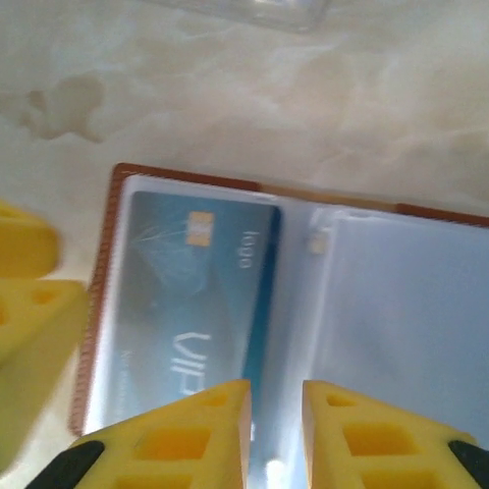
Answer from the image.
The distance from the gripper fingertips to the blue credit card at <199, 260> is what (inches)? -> 2.1
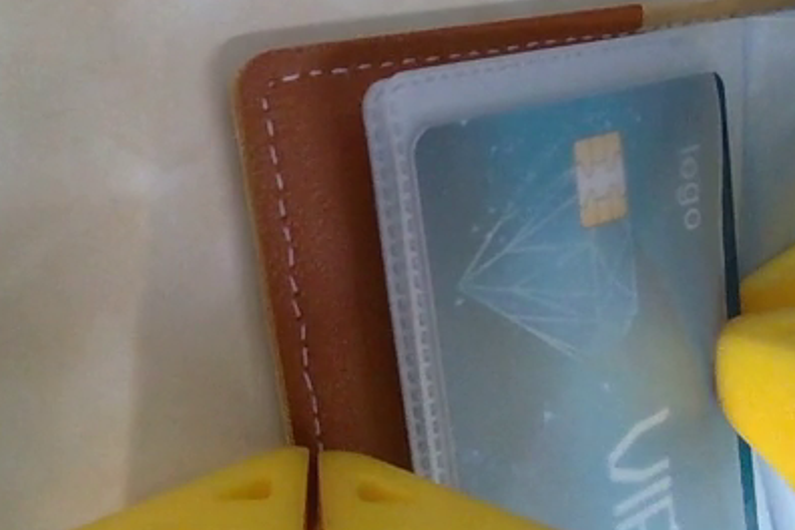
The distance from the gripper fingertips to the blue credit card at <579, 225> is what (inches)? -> 1.8
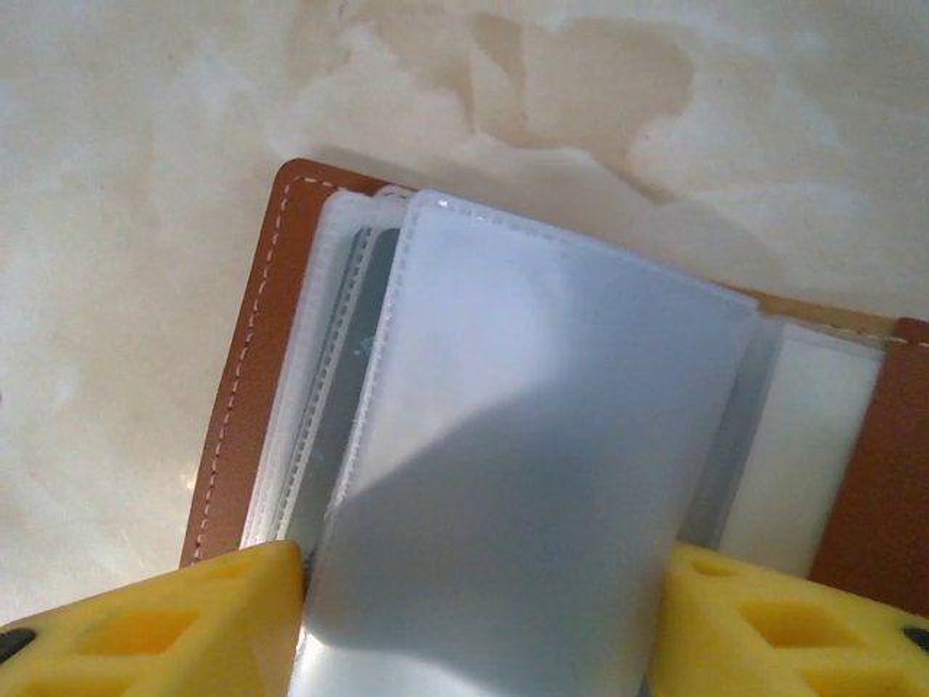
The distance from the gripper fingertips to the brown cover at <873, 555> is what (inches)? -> 2.5
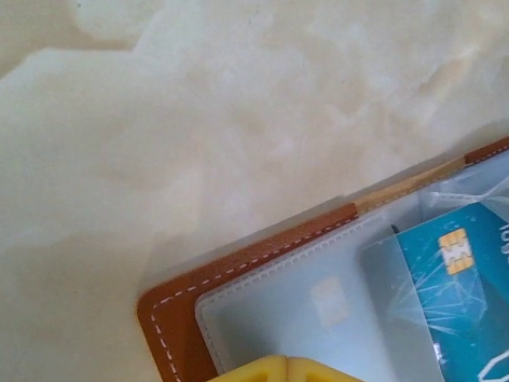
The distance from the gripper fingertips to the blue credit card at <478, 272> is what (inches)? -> 2.4
